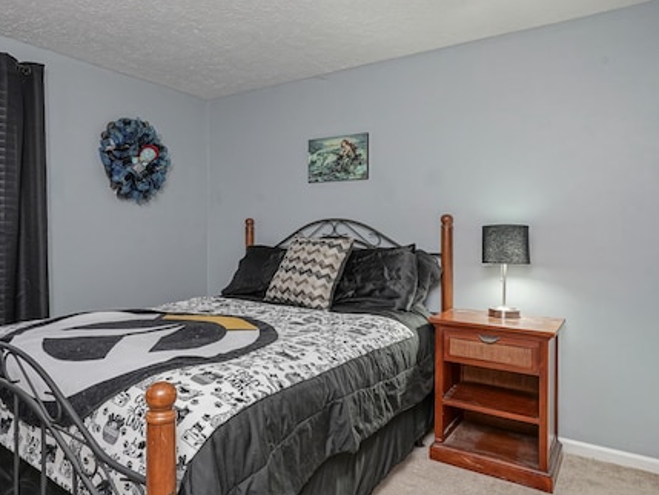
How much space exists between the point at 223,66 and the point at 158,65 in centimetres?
47

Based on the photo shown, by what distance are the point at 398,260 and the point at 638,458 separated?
1.60 m

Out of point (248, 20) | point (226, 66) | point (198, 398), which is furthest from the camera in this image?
point (226, 66)

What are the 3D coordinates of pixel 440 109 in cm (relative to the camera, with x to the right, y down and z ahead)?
(72, -91, 333)

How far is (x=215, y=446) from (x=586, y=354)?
2.35 m

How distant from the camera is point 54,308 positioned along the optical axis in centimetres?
315

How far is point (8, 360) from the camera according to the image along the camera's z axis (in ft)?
5.83

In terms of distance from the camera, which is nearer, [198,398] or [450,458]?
[198,398]

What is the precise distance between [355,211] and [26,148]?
7.36ft

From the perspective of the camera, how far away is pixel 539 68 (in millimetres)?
3020

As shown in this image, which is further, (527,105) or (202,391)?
(527,105)

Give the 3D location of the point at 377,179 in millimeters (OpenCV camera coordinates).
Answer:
(327, -494, 3578)

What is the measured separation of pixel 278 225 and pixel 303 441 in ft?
8.03

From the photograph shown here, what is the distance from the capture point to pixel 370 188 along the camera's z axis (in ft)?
11.8

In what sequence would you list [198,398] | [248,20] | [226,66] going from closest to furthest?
[198,398] → [248,20] → [226,66]

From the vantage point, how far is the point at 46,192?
119 inches

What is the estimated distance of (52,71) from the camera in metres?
3.08

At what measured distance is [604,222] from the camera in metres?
2.89

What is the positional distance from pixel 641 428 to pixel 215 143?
3.58 metres

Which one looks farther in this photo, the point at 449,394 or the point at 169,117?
the point at 169,117

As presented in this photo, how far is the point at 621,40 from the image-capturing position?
2812 mm

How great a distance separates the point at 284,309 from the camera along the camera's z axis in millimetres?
2991

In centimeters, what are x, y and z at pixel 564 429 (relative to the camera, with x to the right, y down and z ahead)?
(132, 103, 304)
